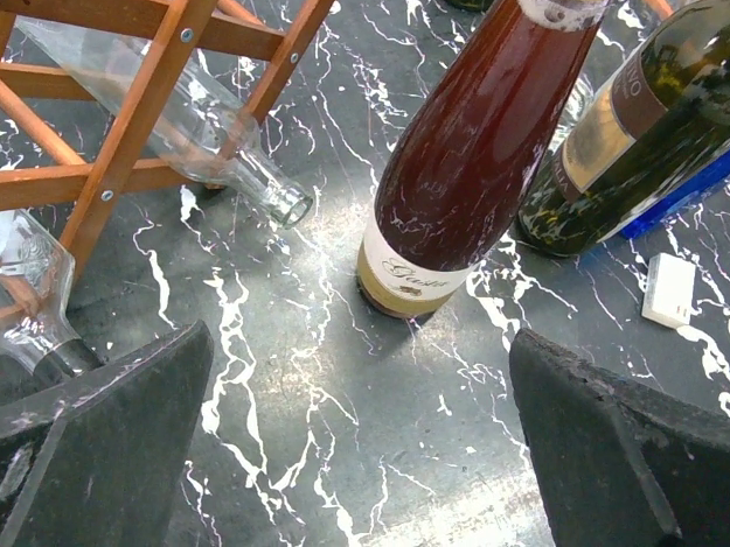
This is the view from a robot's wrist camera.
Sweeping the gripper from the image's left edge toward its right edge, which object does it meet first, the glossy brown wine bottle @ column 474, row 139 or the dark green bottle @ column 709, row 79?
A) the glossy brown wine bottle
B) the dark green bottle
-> A) the glossy brown wine bottle
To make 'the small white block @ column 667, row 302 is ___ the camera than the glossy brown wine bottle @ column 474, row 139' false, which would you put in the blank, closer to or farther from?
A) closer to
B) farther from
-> A) closer to
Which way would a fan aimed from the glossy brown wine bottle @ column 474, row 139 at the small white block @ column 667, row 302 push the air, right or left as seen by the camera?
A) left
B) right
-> B) right
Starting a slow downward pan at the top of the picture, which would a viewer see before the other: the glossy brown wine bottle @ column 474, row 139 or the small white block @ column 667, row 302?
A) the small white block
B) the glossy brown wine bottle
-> B) the glossy brown wine bottle
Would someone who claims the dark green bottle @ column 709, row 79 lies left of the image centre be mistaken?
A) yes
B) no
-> A) yes
